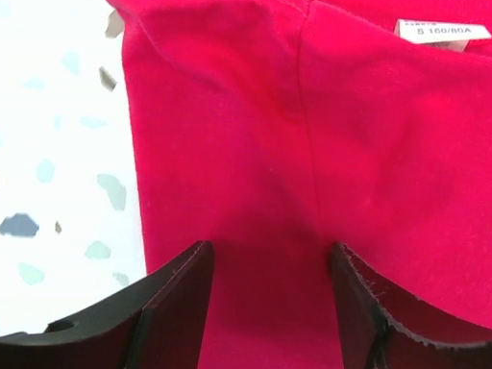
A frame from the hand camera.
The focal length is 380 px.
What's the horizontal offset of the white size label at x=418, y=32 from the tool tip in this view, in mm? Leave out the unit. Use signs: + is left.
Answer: -56
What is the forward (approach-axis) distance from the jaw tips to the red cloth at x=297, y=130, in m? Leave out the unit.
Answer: 0.030
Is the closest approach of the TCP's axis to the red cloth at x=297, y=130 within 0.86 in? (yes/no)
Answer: no
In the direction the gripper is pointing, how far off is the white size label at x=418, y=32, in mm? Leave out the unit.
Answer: 55
